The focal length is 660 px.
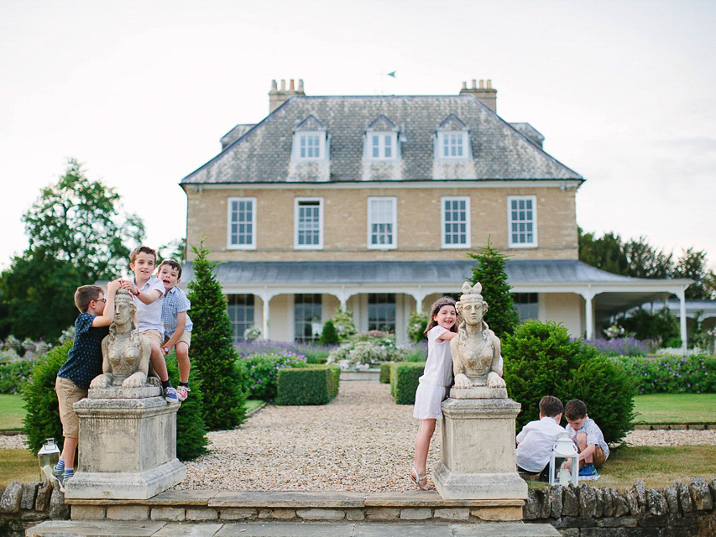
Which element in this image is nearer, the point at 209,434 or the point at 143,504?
the point at 143,504

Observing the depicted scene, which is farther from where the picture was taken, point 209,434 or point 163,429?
point 209,434

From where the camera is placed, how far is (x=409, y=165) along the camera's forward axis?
81.6ft

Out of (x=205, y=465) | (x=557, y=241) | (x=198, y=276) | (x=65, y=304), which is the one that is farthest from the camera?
(x=65, y=304)

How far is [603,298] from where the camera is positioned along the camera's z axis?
1012 inches

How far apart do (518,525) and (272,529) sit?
180 centimetres

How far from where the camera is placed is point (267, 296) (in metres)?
22.7

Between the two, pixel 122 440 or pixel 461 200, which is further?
pixel 461 200

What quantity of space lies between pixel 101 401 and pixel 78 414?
289 mm

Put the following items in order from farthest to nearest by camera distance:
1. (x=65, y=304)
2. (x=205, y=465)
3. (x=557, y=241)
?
(x=65, y=304) → (x=557, y=241) → (x=205, y=465)

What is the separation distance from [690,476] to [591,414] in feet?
3.54

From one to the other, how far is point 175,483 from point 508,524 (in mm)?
2821

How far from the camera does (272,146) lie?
83.9ft

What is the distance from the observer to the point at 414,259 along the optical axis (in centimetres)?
2449

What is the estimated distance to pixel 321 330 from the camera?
24470 millimetres

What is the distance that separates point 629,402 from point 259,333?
56.7 ft

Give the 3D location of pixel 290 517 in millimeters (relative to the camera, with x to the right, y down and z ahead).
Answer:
(-510, 1889, 4983)

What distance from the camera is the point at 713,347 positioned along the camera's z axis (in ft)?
77.1

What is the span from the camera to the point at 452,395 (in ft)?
17.0

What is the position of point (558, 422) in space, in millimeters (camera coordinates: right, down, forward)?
(1879, 1442, 6117)

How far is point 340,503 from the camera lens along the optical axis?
16.3ft

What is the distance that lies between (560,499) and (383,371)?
11752 millimetres

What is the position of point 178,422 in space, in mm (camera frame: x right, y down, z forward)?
(-1862, 1597, 6818)
